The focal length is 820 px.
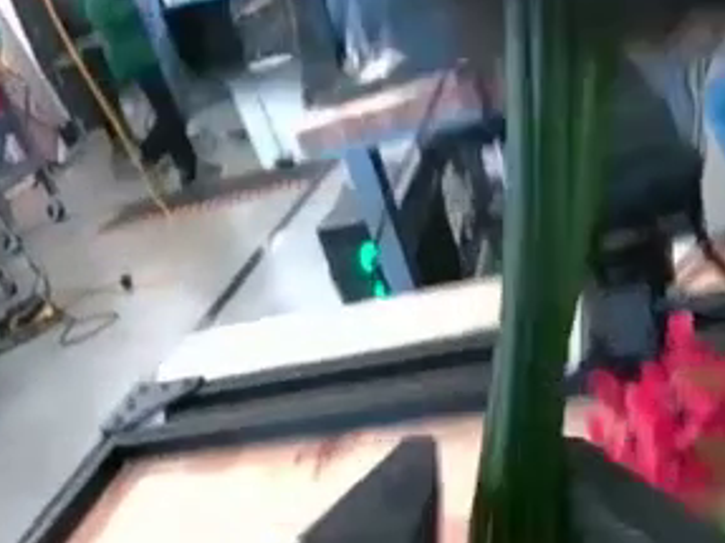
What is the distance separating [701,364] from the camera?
0.377 metres

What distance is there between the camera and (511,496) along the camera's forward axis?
0.299ft

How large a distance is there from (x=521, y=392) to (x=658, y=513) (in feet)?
0.062

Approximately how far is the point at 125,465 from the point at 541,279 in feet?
1.806

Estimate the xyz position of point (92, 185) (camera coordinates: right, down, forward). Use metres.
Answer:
(-1.835, -0.573, 5.816)

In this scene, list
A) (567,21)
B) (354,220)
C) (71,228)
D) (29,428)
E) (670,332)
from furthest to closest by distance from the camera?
(71,228), (29,428), (354,220), (670,332), (567,21)

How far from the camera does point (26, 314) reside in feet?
12.981

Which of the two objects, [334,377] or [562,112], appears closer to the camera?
[562,112]

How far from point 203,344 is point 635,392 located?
425 mm

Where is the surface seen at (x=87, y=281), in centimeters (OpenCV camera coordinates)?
(-138.7, 6.1, 427.5)

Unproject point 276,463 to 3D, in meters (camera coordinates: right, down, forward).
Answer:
(-0.054, 0.123, 0.521)

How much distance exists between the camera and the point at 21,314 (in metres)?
3.970

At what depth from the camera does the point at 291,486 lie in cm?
49.2

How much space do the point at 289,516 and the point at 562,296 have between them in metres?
0.410

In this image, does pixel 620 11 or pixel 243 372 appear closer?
pixel 620 11

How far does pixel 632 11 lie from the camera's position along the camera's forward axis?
3.23 inches

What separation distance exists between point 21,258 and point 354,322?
177.30 inches

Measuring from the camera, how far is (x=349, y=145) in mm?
1568

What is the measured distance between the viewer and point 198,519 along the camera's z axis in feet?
1.622

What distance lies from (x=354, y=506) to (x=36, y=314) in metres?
4.115

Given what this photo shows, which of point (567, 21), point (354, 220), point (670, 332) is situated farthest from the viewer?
point (354, 220)

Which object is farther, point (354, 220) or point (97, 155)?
point (97, 155)

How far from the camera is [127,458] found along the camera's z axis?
58.4 centimetres
